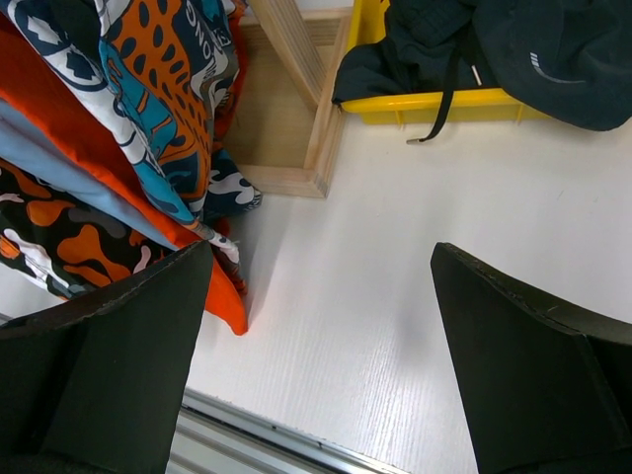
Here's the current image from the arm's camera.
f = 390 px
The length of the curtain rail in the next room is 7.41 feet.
Operator: Which is closer: point (102, 429), the spot at (158, 79)?
Robot: point (102, 429)
Operator: What's the depth to point (334, 102) (m)?
Robot: 0.428
Operator: Compare the depth of point (362, 352) and point (277, 78); which is closer to the camera?
Robot: point (362, 352)
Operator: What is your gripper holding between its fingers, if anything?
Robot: Nothing
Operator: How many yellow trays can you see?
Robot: One
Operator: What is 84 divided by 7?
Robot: 12
Operator: Distance of the table at (320, 257) from the lens (m)?
Robot: 0.447
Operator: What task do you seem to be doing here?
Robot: You seem to be handling or sorting clothes or other fabric items.
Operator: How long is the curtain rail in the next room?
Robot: 7.41 feet
